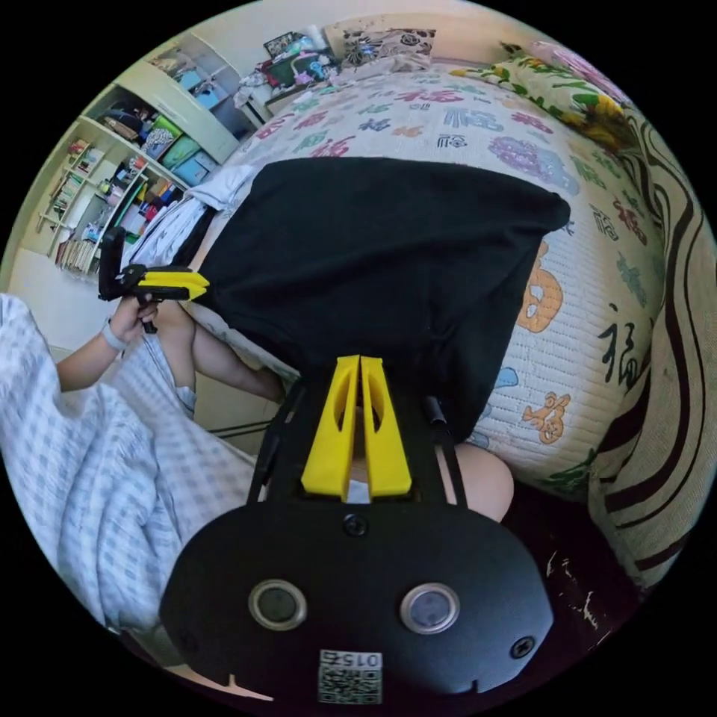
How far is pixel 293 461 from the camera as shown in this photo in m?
0.065

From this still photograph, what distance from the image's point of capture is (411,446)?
0.071m

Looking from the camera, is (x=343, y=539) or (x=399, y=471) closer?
(x=343, y=539)

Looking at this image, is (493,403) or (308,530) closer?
(308,530)

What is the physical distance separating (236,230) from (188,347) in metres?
0.261

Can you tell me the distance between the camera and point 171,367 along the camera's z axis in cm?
29.5

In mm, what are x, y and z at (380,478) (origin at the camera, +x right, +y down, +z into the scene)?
(8, 36, 60)

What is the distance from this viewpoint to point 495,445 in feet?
0.625

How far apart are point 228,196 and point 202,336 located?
38.6cm

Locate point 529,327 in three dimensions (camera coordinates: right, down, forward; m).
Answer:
(0.184, -0.039, 0.176)

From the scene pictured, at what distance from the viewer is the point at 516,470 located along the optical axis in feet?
0.610

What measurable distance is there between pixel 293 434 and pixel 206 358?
0.479 meters

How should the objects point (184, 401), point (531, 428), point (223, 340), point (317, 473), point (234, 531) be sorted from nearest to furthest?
point (234, 531), point (317, 473), point (531, 428), point (184, 401), point (223, 340)

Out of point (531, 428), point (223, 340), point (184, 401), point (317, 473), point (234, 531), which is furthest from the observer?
point (223, 340)

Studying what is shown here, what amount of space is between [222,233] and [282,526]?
538 millimetres

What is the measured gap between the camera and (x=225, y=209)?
409 millimetres

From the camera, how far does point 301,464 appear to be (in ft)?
0.211

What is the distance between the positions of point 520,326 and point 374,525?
0.758 feet

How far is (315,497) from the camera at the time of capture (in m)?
0.058

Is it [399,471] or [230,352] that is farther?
[230,352]

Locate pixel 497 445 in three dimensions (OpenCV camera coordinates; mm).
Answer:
(155, 89, 190)

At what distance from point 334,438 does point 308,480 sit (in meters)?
0.018

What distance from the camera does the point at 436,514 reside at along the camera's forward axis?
45 mm
